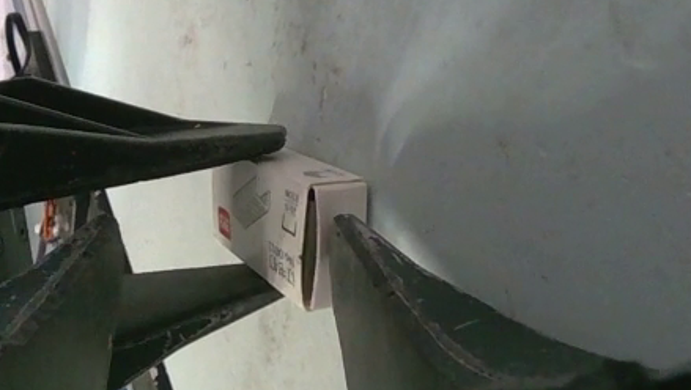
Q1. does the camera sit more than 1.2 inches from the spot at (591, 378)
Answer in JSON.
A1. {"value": true}

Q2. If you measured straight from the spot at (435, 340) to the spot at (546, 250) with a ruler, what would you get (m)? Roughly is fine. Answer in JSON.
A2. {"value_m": 0.04}

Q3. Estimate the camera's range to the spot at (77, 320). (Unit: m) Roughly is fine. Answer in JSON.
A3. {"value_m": 0.10}

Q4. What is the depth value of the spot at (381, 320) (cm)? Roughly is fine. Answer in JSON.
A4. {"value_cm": 10}

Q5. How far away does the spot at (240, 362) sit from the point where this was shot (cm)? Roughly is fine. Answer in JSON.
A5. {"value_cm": 24}

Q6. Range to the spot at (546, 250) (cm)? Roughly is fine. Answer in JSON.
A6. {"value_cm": 12}

